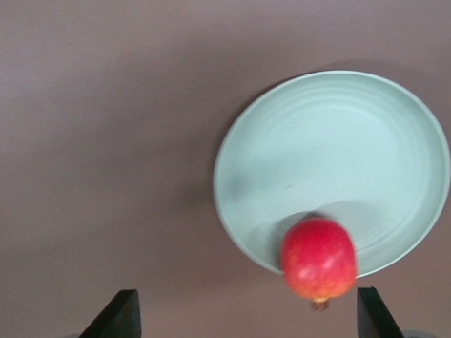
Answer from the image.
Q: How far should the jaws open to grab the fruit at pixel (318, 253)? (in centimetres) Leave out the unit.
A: 8
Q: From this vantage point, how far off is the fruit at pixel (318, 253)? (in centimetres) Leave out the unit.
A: 35
